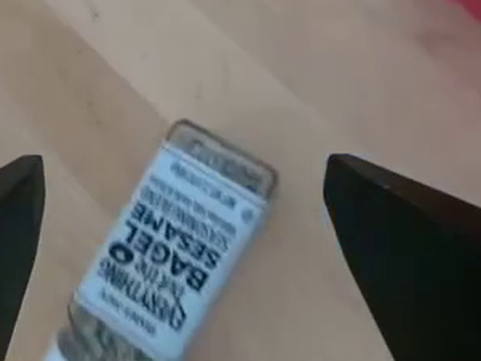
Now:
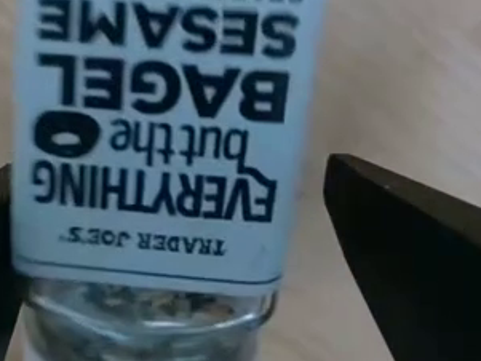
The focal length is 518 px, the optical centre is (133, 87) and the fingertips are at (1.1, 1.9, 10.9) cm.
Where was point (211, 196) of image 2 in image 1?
[160, 307]
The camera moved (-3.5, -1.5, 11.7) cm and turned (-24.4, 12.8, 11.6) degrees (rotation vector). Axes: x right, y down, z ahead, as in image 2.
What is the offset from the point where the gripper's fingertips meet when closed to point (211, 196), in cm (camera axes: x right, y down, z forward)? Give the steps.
Same point in image 1: (160, 307)
Lens distortion: small
Corrected for the turn = (160, 307) rotated by (24.4, -12.8, -11.6) degrees = (64, 78)
Disparity in x = 64 - 211 = -147 px
Pixels from centre = 64 - 133 = -69 px
Depth = (focal length · move right - pixels from centre · move ahead) / disparity = (518 · (-3.5) - (-69) · 11.7) / (-147) = (-1813 - (-807.3)) / (-147) = -1005.7 / (-147) = 6.8 cm
Right of the camera = (x - centre x) · depth / focal length = (211 - 133) · 6.8 / 518 = 1.0 cm
Down from the camera = (y - centre y) · depth / focal length = (196 - 87) · 6.8 / 518 = 1.4 cm
From the fingertips = (right, down, depth) - fingertips = (1.0, 1.4, 6.8) - (1.1, 1.9, 10.9) = (-0.1, -0.5, -4.1) cm
Is that point where the fingertips would close? no
